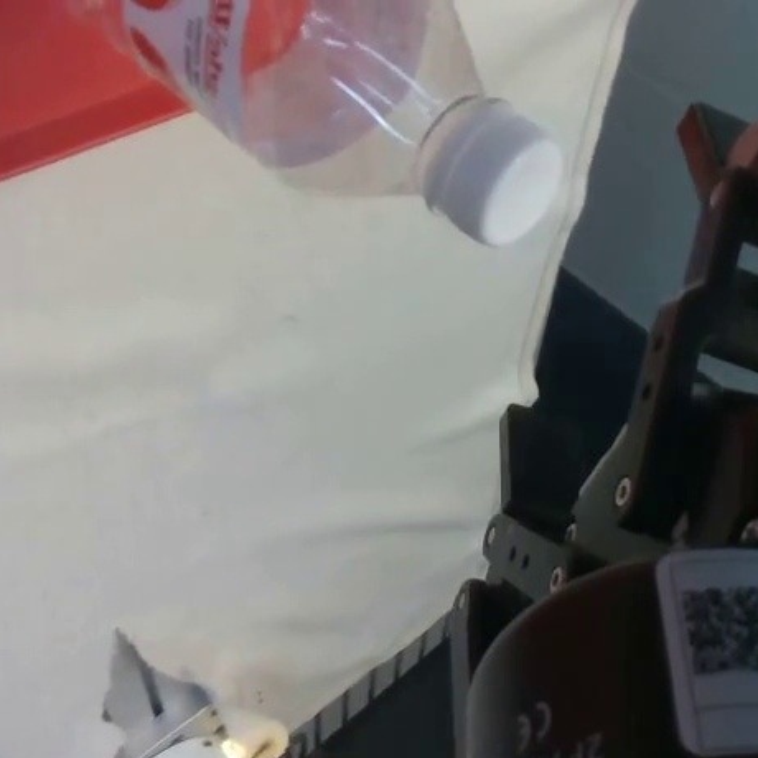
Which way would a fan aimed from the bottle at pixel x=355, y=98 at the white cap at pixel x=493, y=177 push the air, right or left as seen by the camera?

right

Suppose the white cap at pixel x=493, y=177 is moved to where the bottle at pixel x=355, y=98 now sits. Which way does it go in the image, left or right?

left

